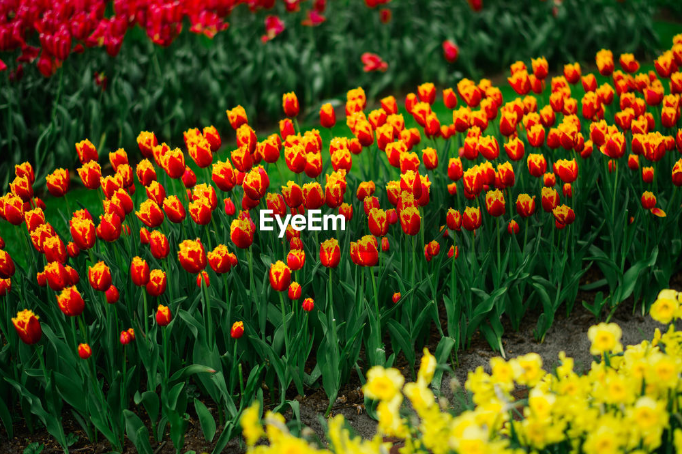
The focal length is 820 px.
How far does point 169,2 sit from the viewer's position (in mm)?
5939

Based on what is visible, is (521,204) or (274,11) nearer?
(521,204)

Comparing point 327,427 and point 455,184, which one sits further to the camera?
point 455,184

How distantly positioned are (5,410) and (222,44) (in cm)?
435

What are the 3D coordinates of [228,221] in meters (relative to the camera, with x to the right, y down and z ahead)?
(-0.46, -0.02, 3.39)

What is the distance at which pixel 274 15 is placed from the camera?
7611 mm

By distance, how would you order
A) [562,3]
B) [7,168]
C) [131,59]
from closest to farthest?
[7,168]
[131,59]
[562,3]

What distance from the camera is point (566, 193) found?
348cm

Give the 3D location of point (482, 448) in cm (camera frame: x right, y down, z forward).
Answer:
(27, 42, 156)

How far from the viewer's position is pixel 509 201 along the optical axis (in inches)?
143

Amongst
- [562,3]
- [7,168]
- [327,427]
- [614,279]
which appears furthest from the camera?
[562,3]

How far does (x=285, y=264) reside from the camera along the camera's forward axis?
295 cm

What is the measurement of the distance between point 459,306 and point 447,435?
146 cm

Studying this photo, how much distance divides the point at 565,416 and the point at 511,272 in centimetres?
148

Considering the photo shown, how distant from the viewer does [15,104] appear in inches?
212

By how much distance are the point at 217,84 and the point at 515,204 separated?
10.1ft

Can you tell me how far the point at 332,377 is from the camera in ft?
9.71

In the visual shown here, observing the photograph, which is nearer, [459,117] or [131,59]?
[459,117]

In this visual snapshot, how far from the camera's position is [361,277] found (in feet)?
9.79

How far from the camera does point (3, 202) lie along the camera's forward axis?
300cm

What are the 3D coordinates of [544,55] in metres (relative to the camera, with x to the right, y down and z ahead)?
(1.87, -1.57, 7.46)

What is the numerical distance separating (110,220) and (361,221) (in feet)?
3.82

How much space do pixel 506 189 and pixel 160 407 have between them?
6.01ft
